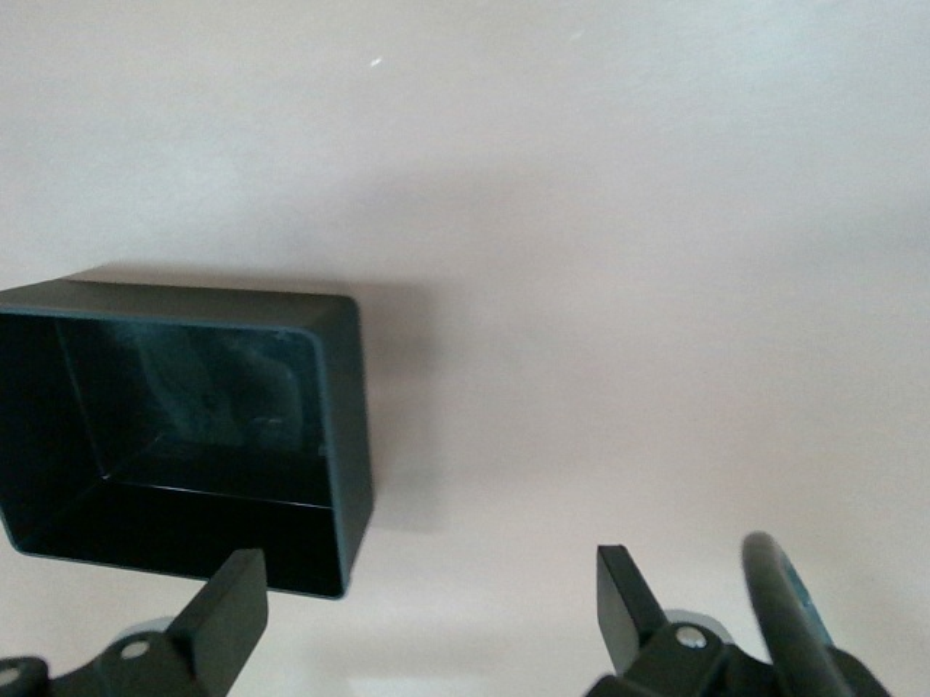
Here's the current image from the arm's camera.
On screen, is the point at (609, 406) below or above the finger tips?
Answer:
above
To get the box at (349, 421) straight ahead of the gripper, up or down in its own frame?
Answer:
down
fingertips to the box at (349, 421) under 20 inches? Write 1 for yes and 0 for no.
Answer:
1
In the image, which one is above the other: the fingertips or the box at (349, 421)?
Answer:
the box at (349, 421)
